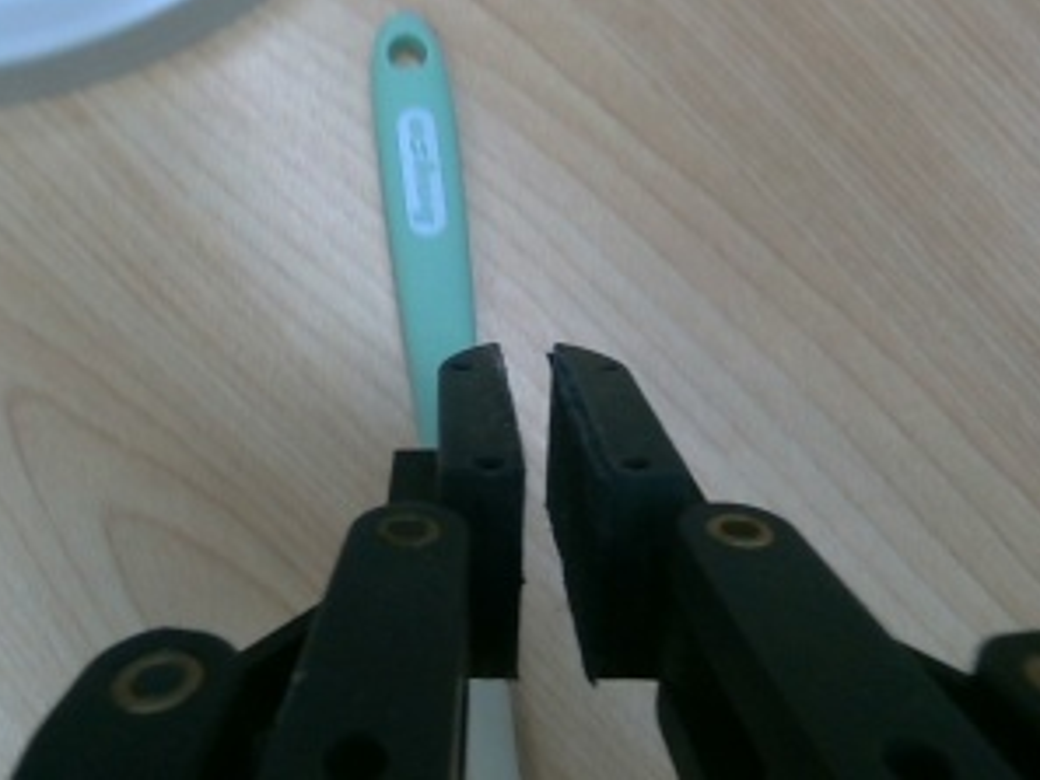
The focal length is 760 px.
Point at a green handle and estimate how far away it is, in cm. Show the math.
Position in the image: (428, 260)
Endpoints: (390, 233), (466, 224)
Size in pixels = √((466 - 390)² + (233 - 224)²) = 77 px
Real size ≈ 1.4 cm
Depth = focal length × real size / size in pixels = 760 × 1.4 / 77 = 13.8 cm
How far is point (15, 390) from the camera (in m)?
0.137
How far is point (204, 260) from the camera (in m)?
0.142
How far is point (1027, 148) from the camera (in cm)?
15.5
